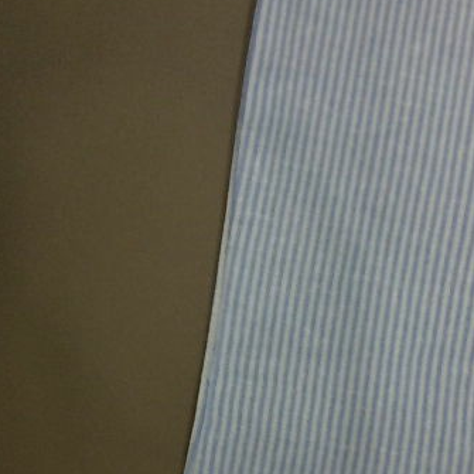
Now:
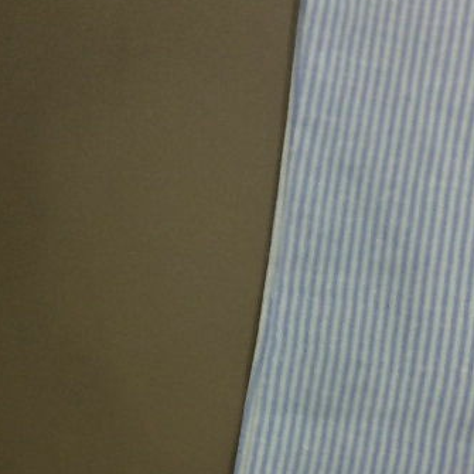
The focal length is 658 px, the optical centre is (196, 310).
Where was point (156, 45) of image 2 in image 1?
[107, 144]
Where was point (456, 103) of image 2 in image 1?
[379, 205]
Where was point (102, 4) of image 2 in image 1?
[58, 104]
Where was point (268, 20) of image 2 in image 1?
[210, 124]
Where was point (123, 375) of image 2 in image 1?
[70, 450]
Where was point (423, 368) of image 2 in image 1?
[346, 447]
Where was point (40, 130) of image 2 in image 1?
out of view
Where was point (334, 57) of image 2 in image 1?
[270, 160]
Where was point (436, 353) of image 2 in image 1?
[358, 433]
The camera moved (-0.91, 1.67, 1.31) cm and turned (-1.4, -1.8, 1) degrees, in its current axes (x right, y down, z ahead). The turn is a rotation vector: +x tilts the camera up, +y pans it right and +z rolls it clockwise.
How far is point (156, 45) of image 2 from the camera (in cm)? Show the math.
Same point in image 1: (107, 144)
Lens distortion: small
With the camera's turn undone = (107, 144) rotated by (1.4, 1.8, -1) degrees = (124, 129)
Parallax in y = 129 - 45 = 84 px
Pixels from centre = 129 - 310 = -181 px
Depth = (focal length * move down - pixels from centre * move ahead) / parallax = (658 * 1.67 - (-181) * 1.31) / 84 = (1098.86 - (-237.11)) / 84 = 1335.97 / 84 = 15.9 cm
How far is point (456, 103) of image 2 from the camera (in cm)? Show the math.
Same point in image 1: (379, 205)
Lens distortion: small
With the camera's turn undone = (379, 205) rotated by (1.4, 1.8, -1) degrees = (400, 184)
Parallax in y = 184 - 103 = 81 px
Pixels from centre = 184 - 310 = -126 px
Depth = (focal length * move down - pixels from centre * move ahead) / parallax = (658 * 1.67 - (-126) * 1.31) / 81 = (1098.86 - (-165.06)) / 81 = 1263.92 / 81 = 15.6 cm
